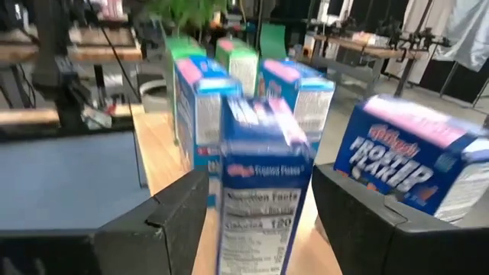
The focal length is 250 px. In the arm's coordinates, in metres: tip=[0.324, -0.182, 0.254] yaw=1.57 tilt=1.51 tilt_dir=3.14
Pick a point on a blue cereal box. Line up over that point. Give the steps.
Blue cereal box: at (267, 157)
Going straight down, the gripper lands at: (266, 179)
Gap right in the image ≈ -0.003 m
Gap up in the image ≈ -0.011 m, ignoring height (the point only appears above the landing spot because of the viewpoint)
Image right, in the arm's axes = (cos(yaw), sin(yaw)) = (cos(1.57), sin(1.57)) = (0.001, 1.000)
Image up, in the arm's axes = (-sin(yaw), cos(yaw)) = (-1.000, 0.001)
Move = gap right × image right + gap up × image up = -0.003 × (0.001, 1.000) + (-0.011) × (-1.000, 0.001) = (0.011, -0.003) m
New position = tip + move = (0.324, -0.182) + (0.011, -0.003) = (0.335, -0.185) m
Distance to move = √(0.011² + (-0.003)²) = 0.011 m
Already lined up (within 0.02 m)? 0.011 < 0.02, so yes
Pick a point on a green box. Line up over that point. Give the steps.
Green box: at (182, 46)
Going straight down, the gripper lands at: (266, 179)
Gap right in the image ≈ -0.088 m
Gap up in the image ≈ 0.224 m
Image right, in the arm's axes = (cos(yaw), sin(yaw)) = (cos(1.57), sin(1.57)) = (0.001, 1.000)
Image up, in the arm's axes = (-sin(yaw), cos(yaw)) = (-1.000, 0.001)
Move = gap right × image right + gap up × image up = -0.088 × (0.001, 1.000) + 0.224 × (-1.000, 0.001) = (-0.224, -0.088) m
New position = tip + move = (0.324, -0.182) + (-0.224, -0.088) = (0.100, -0.270) m
Distance to move = √((-0.224)² + (-0.088)²) = 0.241 m
Already lined up (within 0.02 m)? 0.241 ≥ 0.02, so no
